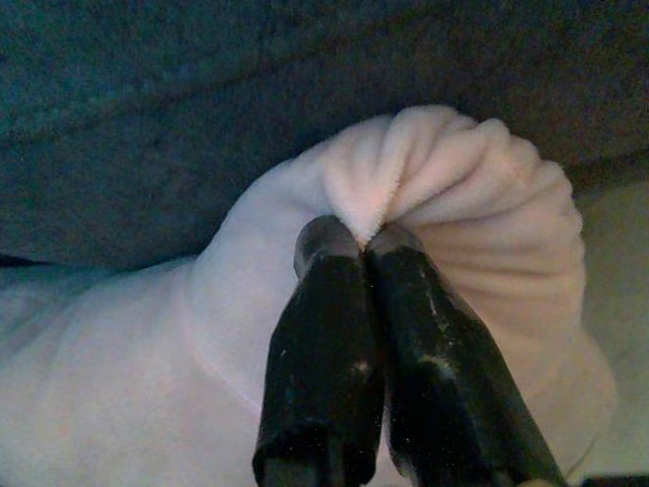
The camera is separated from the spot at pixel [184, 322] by 13.1 centimeters.
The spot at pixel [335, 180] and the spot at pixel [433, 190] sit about 2.4 centimeters from each other.
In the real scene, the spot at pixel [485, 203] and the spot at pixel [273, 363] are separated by 7.0 centimeters, point to point.
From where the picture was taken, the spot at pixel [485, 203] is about 10.3 centimeters away.
